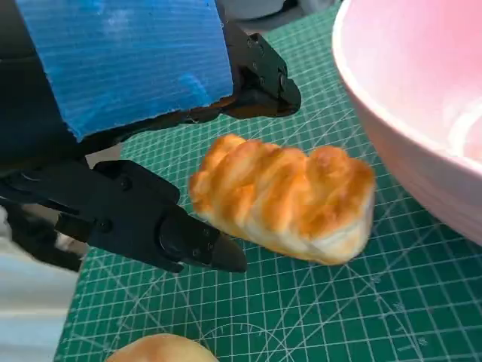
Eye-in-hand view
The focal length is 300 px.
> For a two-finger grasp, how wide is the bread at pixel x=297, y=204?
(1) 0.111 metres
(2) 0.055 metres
(2)
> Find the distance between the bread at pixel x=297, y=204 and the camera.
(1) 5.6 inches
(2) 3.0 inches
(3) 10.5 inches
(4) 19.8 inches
(1)
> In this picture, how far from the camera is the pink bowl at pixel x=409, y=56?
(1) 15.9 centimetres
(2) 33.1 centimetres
(1)
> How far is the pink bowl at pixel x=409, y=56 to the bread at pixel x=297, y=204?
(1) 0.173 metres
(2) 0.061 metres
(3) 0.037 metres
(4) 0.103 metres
(4)
